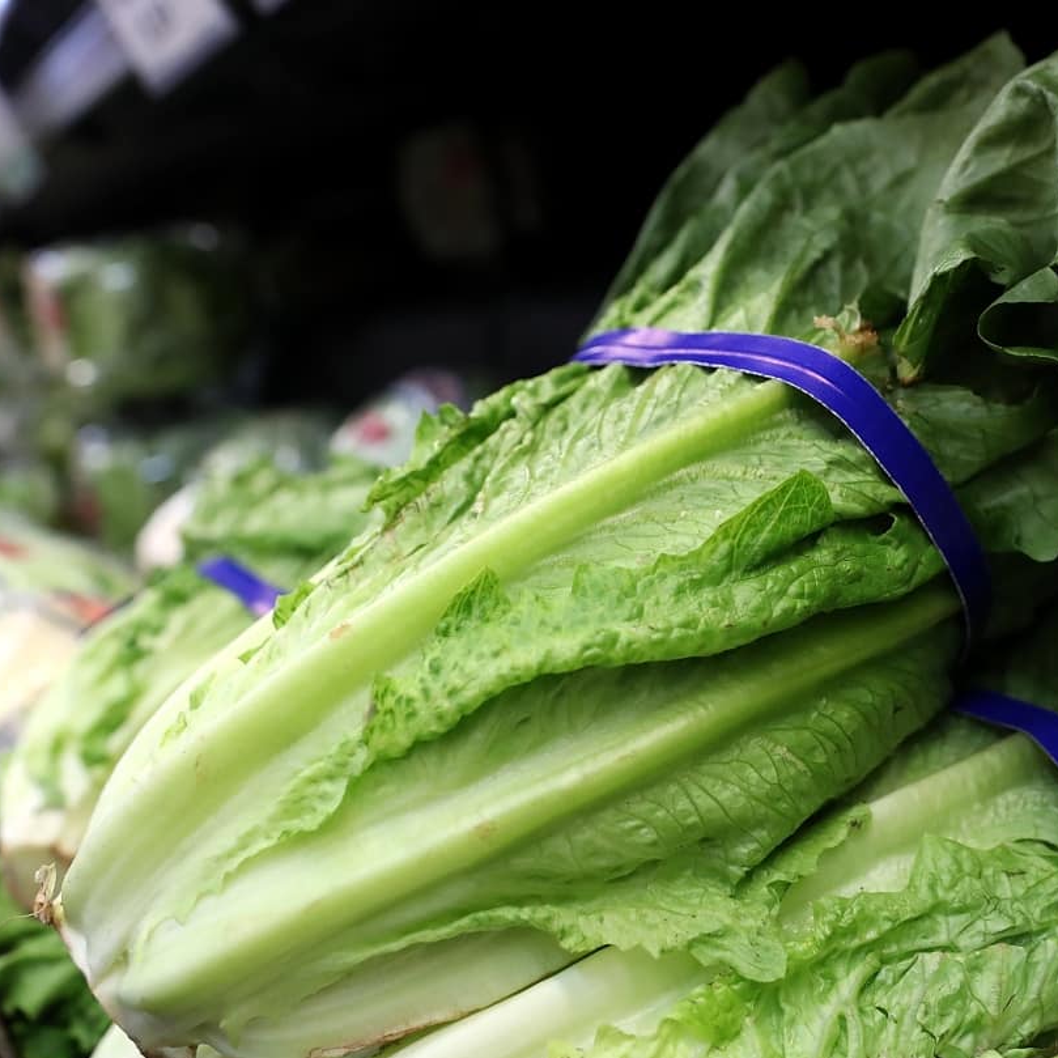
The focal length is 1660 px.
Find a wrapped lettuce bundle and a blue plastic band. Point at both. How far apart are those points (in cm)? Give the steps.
Wrapped lettuce bundle: at (662, 574), depth ≈ 30.6 cm
Blue plastic band: at (841, 406), depth ≈ 32.9 cm
Difference across the image ≈ 4.8 cm
Depth difference = 32.9 - 30.6 = 2.3 cm
Straight-line distance = √(difference across the image² + depth difference²) = √(4.8² + 2.3²) = 5.3 cm
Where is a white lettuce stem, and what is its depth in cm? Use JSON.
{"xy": [502, 814], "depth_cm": 30.5}
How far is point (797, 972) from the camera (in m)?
0.309
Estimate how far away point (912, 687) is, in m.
0.348
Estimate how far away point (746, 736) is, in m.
0.323
